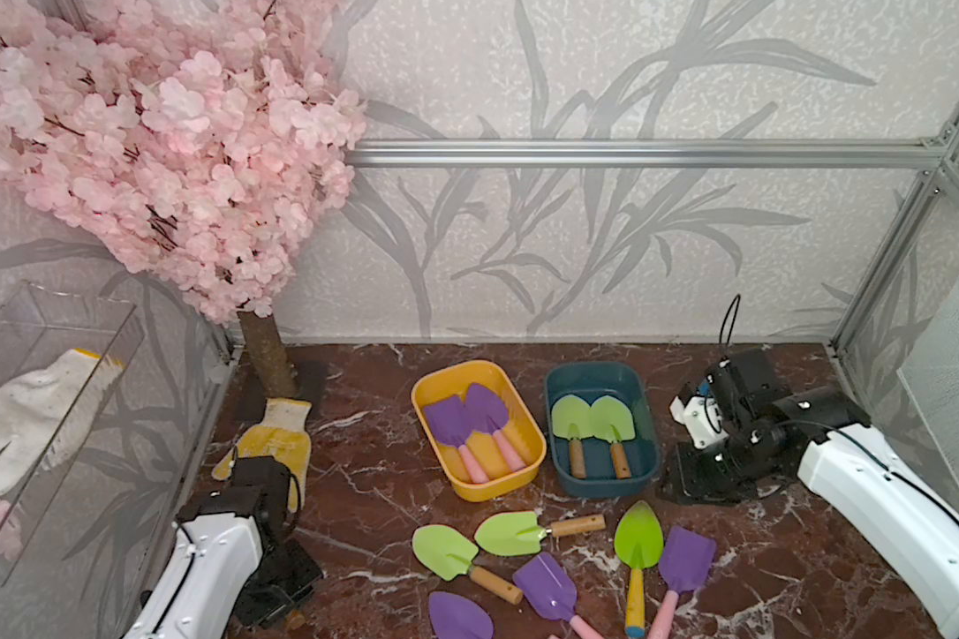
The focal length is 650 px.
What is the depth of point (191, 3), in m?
0.82
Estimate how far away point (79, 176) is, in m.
0.72
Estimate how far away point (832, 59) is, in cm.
88.3
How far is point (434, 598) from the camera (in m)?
0.90
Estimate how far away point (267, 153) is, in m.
0.74
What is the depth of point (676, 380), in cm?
118.1
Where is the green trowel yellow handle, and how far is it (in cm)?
(638, 537), 97.1 cm
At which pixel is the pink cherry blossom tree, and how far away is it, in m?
(209, 137), 0.686 m
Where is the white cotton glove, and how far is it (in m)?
(44, 416), 0.708 m
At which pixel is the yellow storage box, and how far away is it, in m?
(476, 431), 1.091 m
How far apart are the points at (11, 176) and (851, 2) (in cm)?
102.4
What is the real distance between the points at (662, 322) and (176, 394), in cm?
88.9
